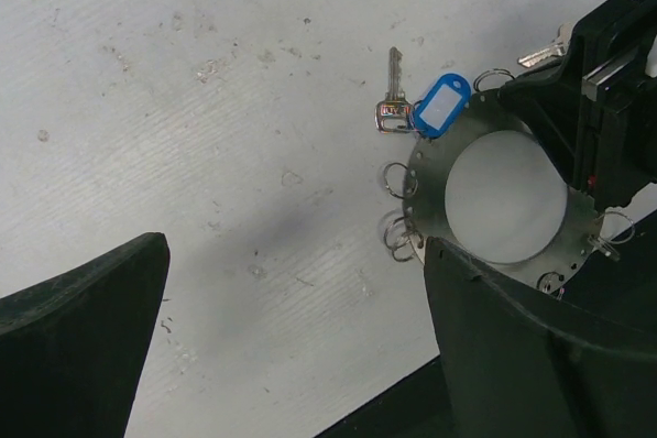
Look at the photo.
The gripper's maximum opening is 5.8 centimeters. Is the blue-tagged key seen at 445,101 too wide to go between the fingers?
1) No
2) Yes
1) No
Give the horizontal direction the blue-tagged key seen at 445,101 has to move in to be centred in the image.
1) right
2) left
2) left
